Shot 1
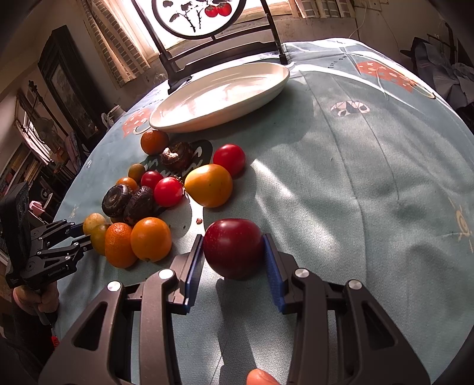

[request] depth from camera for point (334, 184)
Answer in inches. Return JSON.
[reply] {"value_in": 5.2}
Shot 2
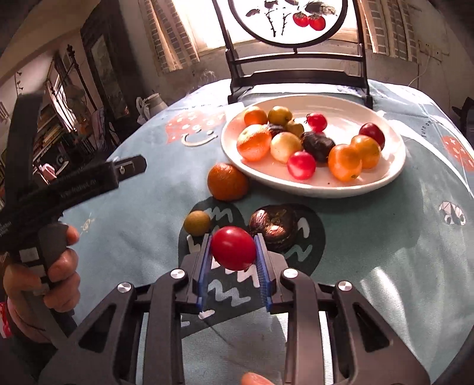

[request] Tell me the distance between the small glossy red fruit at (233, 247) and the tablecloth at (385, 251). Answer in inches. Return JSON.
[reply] {"value_in": 5.3}
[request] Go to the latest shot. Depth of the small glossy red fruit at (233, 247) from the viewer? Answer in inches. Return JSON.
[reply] {"value_in": 4.3}
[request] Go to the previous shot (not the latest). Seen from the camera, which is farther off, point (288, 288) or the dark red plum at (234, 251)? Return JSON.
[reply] {"value": "dark red plum at (234, 251)"}
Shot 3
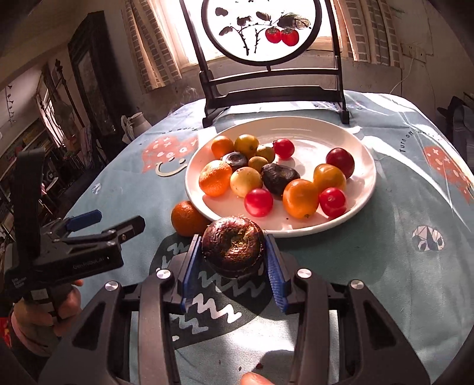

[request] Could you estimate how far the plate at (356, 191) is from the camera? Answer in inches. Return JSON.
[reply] {"value_in": 7.0}
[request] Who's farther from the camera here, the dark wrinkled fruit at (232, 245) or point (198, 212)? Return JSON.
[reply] {"value": "point (198, 212)"}
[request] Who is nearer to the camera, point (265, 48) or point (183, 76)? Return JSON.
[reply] {"value": "point (265, 48)"}
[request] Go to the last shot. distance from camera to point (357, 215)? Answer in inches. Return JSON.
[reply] {"value_in": 6.6}
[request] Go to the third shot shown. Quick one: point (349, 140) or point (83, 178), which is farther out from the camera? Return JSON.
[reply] {"value": "point (83, 178)"}
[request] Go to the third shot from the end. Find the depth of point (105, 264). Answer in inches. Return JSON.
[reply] {"value_in": 6.7}
